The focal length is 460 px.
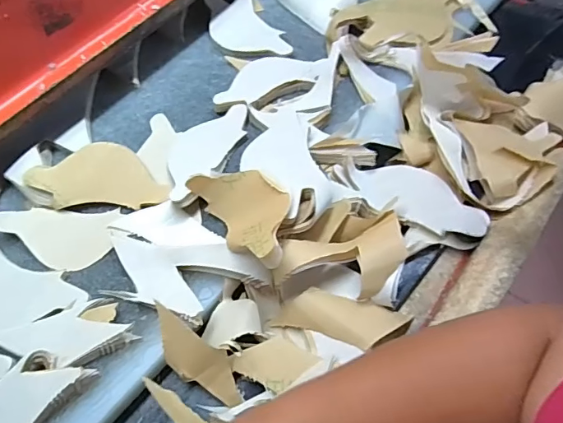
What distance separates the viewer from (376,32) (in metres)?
0.65

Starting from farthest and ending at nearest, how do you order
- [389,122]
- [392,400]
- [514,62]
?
[514,62], [389,122], [392,400]

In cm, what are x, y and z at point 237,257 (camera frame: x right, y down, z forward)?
(-4.7, 4.7, 46.3)

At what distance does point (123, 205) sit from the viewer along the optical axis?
19.62 inches

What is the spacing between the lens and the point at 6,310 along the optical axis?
428 millimetres

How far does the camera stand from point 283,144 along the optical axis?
531 mm

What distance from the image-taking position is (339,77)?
627 mm

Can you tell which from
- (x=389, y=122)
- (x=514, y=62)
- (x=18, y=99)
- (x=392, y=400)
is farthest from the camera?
(x=514, y=62)

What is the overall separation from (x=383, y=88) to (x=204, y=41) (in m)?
0.26

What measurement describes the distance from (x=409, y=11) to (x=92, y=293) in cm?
56.3

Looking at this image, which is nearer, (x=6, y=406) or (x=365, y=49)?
(x=6, y=406)

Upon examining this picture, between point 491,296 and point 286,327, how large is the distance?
196 mm

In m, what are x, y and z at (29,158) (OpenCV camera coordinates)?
(-0.293, -0.062, 0.496)

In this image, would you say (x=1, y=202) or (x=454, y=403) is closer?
(x=454, y=403)

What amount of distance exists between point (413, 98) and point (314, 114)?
0.15 metres

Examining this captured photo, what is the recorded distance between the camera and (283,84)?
23.38 inches

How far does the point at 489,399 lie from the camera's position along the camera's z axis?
27.9cm

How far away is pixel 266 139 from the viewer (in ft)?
1.78

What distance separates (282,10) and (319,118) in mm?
228

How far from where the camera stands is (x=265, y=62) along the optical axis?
2.043 feet

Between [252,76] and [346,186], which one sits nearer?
[346,186]

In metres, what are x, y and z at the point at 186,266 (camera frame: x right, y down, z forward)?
(-0.101, 0.057, 0.470)

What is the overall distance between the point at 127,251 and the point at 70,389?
5.64 inches
